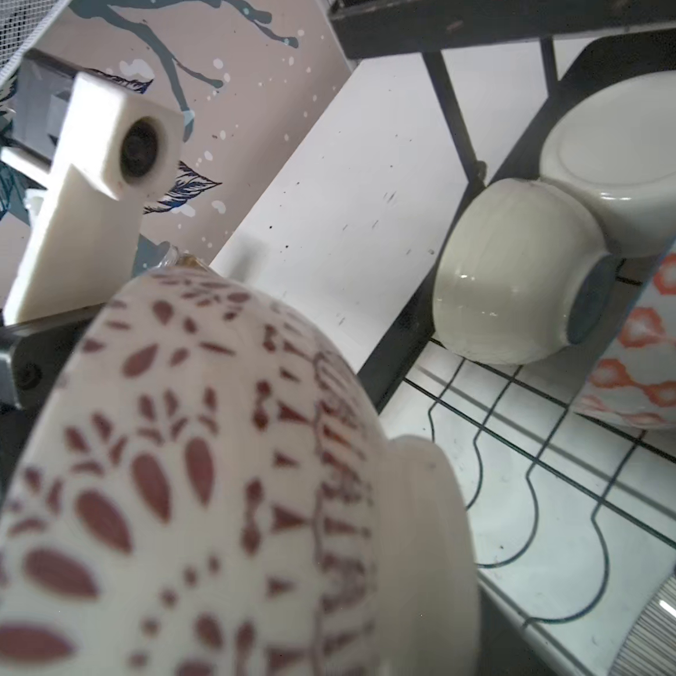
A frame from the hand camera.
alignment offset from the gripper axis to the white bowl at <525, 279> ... Right by 13.4 centimetres, up by 1.0 centimetres.
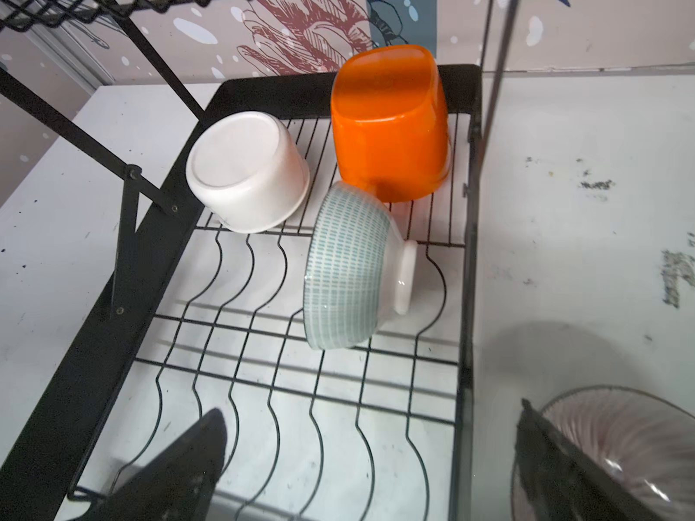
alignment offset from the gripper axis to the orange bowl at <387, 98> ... Right by 1.4 centimetres, up by 8.7 centimetres.
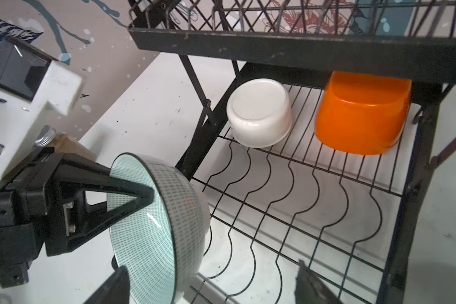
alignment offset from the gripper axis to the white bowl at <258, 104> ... Right by 7.6 centimetres, up by 0.7 centimetres.
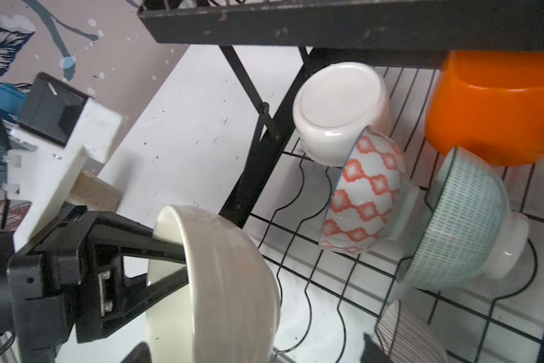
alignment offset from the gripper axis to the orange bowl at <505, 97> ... Right by 19.3 centimetres, up by 5.6 centimetres.
